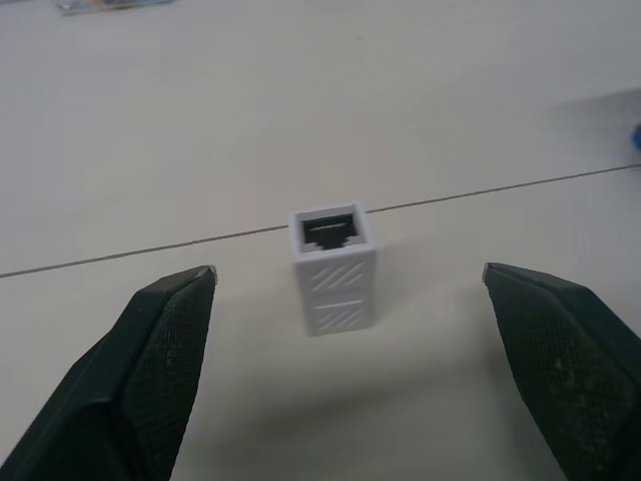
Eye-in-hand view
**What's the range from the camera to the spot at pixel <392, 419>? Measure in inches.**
3.8 in

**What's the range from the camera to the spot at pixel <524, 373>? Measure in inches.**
3.1 in

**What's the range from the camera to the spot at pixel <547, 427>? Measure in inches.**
2.8 in

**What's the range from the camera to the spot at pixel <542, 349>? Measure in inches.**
2.9 in

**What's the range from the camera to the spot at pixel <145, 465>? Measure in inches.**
2.4 in

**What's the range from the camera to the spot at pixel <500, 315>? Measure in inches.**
3.6 in

